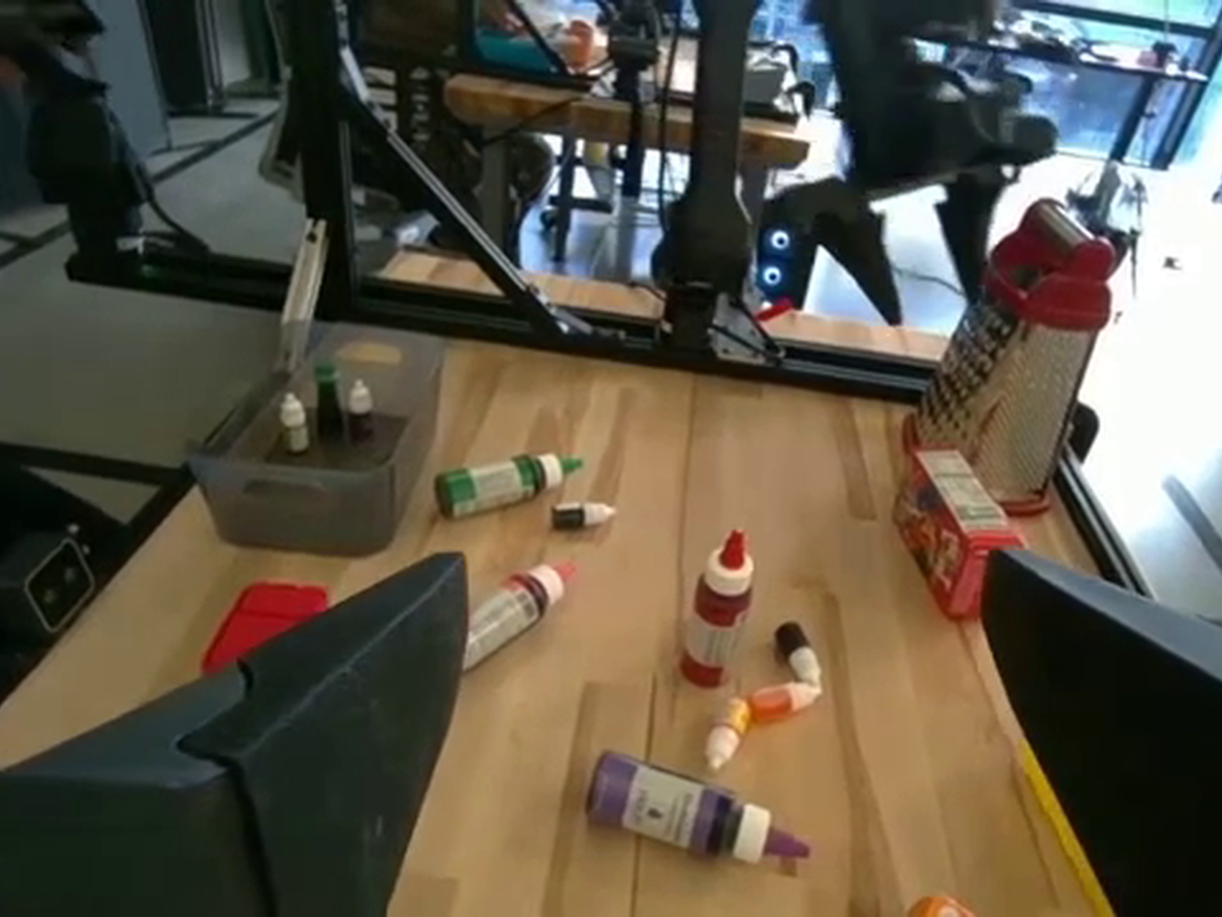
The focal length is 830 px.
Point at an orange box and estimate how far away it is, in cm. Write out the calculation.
Pixel: (953, 520)
Edges: (912, 555), (996, 501)
Span in the image = sqrt((996 - 912)**2 + (555 - 501)**2) = 100 px
Real span ~ 7.9 cm
Depth = focal length * real span / span in the image = 830 * 7.9 / 100 = 65.6 cm
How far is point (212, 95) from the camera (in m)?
3.75
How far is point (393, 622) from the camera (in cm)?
8.3
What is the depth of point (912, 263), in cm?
350.1
